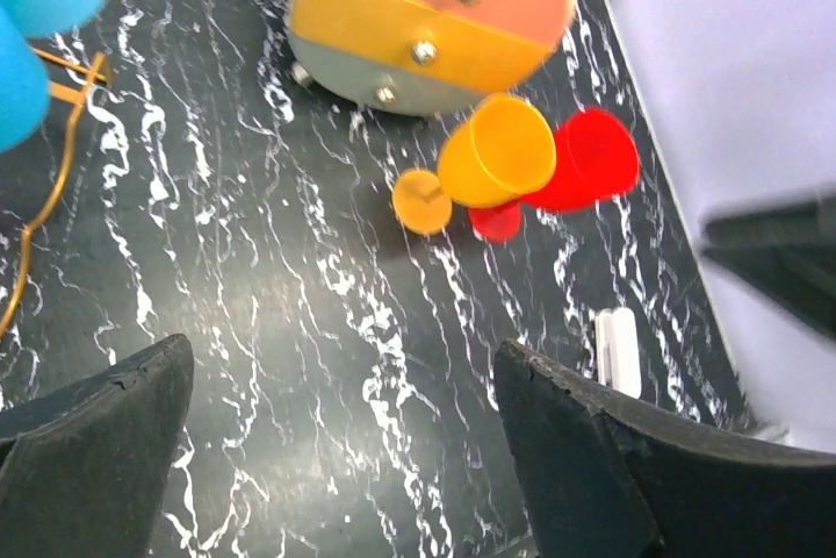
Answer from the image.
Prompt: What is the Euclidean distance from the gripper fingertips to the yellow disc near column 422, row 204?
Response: 0.437 meters

